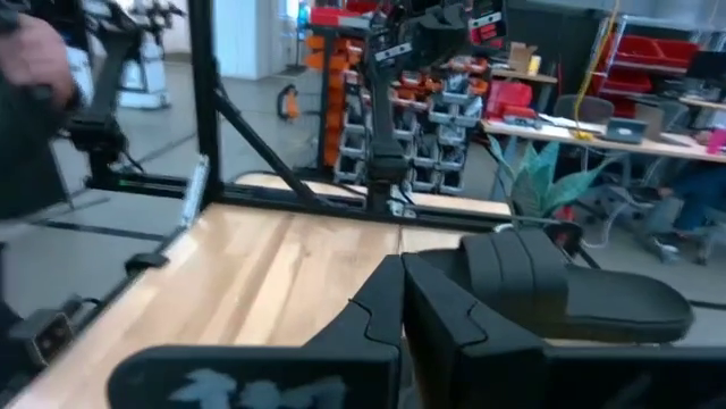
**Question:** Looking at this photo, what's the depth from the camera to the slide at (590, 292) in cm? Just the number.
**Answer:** 33.8

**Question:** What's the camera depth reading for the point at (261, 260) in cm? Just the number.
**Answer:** 63.5

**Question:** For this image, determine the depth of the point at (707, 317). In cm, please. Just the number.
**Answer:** 207.2

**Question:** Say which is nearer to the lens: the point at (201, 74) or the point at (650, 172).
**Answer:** point at (201, 74)

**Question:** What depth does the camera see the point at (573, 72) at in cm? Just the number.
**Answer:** 440.6

